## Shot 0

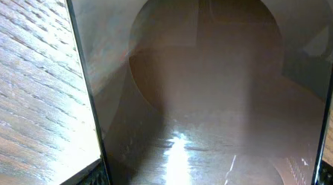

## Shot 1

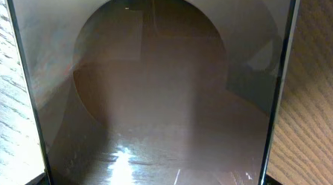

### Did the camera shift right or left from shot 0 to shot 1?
right

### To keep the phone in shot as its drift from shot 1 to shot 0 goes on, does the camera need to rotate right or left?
right

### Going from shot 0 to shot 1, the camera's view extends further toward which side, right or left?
right

